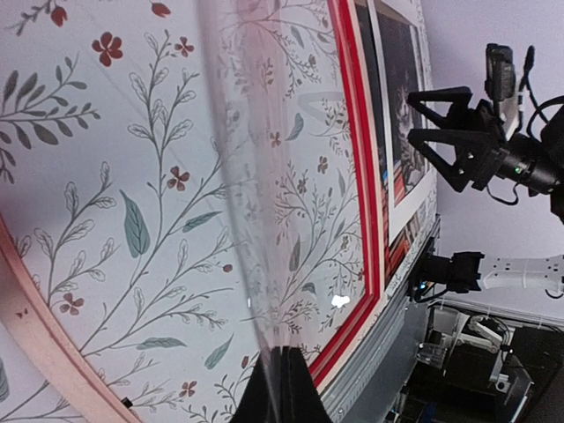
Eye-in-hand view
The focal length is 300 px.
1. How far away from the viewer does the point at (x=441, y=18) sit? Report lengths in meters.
about 0.58m
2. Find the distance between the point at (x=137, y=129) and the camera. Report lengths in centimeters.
about 14cm
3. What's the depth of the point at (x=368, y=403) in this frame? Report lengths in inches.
about 20in
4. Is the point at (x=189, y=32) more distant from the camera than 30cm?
no
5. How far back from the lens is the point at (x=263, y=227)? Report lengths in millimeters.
about 216mm
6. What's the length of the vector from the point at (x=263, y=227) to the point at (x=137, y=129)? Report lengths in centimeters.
about 11cm
